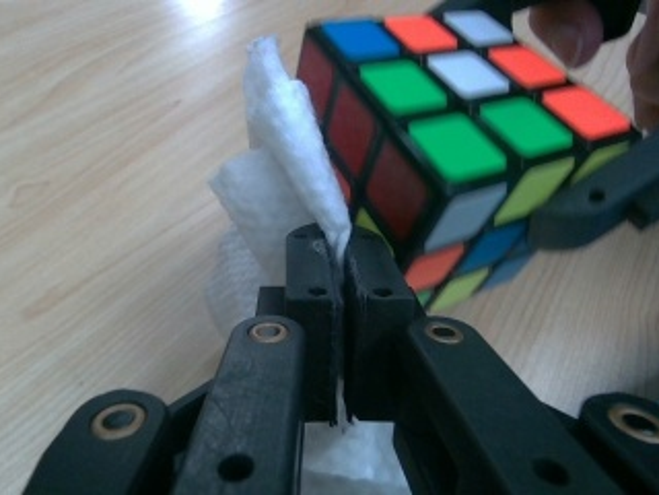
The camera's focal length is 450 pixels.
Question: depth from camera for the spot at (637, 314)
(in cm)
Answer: I'd estimate 22.6 cm.

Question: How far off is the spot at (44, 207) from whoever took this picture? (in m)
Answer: Roughly 0.202 m.

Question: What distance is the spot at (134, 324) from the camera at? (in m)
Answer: Its depth is about 0.177 m.

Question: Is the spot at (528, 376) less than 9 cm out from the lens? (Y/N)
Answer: N

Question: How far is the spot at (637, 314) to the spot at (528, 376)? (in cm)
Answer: Around 7.3 cm, point to point.

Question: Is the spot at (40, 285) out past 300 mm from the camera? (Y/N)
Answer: N

